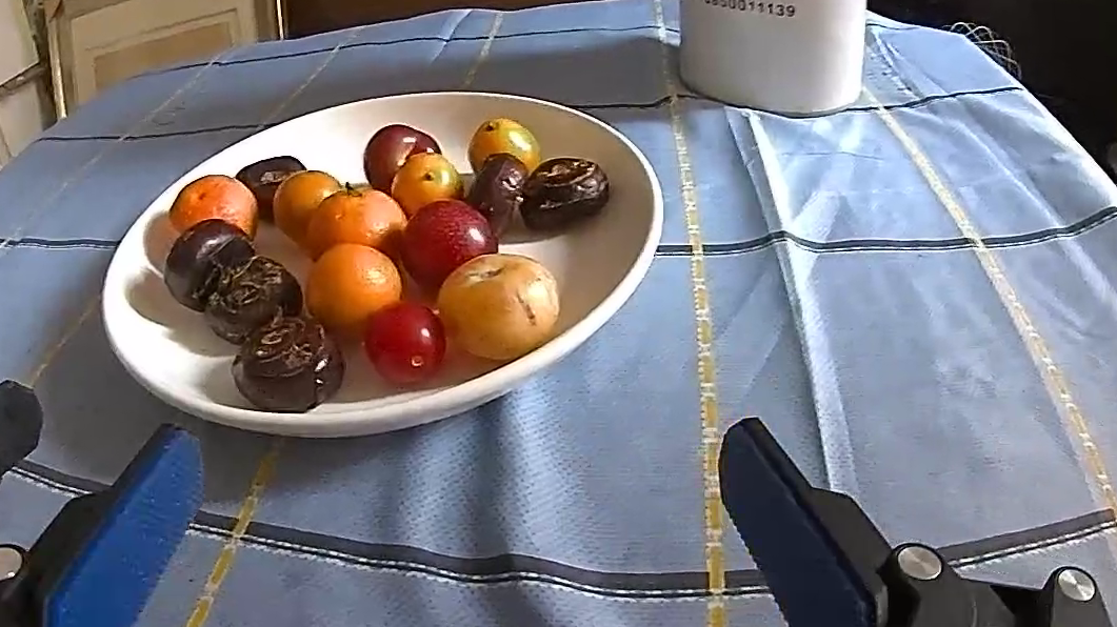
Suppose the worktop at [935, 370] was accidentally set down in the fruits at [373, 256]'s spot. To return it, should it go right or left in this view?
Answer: right
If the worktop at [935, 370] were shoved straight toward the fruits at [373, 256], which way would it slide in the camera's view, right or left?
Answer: left
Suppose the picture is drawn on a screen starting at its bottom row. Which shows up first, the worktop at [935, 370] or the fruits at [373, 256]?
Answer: the worktop
